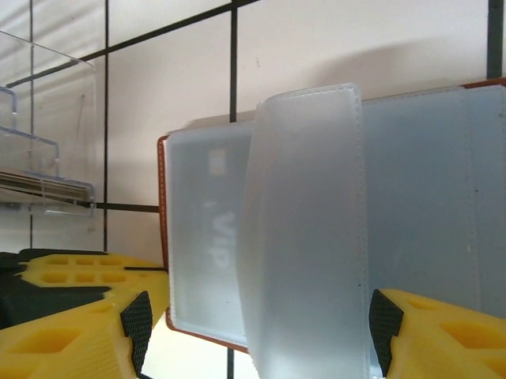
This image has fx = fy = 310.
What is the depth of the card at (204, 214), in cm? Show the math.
Real size ≈ 9.7 cm
Edges: (202, 337), (207, 127)
Apparent size = √((207 - 202)² + (337 - 127)²) = 210 px
Distance from the camera = focal length · real size / apparent size = 310 · 9.7 / 210 = 14.3 cm
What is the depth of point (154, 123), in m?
0.18
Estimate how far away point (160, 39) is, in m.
0.17
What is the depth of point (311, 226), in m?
0.09
